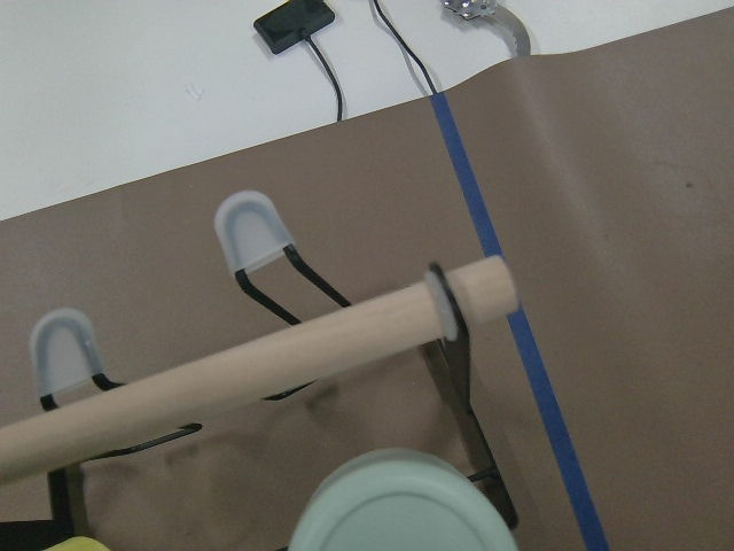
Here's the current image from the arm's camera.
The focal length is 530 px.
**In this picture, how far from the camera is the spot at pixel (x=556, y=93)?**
Roughly 34.2 centimetres.

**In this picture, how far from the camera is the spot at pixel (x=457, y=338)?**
Roughly 12.2 centimetres.

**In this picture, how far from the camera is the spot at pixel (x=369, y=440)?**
Roughly 28.7 centimetres.

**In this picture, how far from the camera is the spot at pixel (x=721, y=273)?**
Roughly 28.8 centimetres.

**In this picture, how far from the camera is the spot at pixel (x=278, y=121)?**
Roughly 50.5 centimetres.

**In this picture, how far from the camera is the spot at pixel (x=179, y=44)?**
Roughly 56.3 centimetres.

